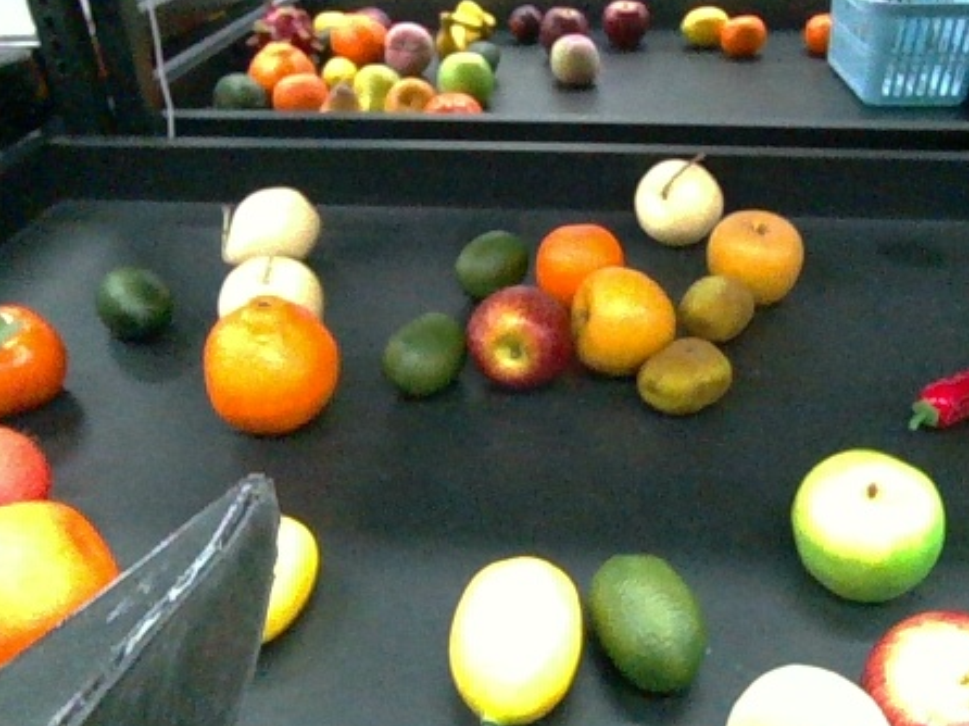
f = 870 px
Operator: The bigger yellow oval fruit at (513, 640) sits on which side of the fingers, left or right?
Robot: From what I can see, left.
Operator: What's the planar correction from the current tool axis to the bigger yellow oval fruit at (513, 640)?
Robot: You'd move 28 millimeters left and 292 millimeters down.
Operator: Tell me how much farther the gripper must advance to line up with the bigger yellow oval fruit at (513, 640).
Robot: 222 millimeters forward.
